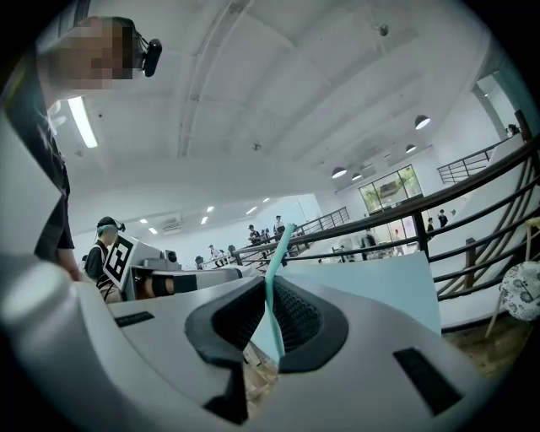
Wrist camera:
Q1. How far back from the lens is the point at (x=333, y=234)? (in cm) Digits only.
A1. 102.8

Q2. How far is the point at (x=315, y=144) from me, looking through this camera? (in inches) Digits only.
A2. 170.2

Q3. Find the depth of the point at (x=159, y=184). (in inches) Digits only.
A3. 88.8

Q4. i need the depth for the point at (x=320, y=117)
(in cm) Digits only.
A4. 311.9

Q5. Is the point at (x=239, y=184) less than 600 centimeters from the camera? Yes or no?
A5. yes

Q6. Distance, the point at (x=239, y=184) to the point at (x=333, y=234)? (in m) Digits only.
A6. 3.017

